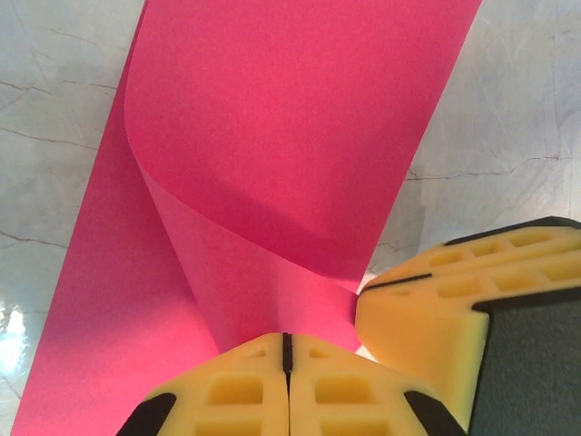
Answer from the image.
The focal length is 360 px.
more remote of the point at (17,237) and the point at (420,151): The point at (420,151)
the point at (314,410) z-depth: 5.7 centimetres
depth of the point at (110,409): 10.5 centimetres
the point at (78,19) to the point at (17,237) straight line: 5.2 centimetres
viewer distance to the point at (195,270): 9.6 centimetres
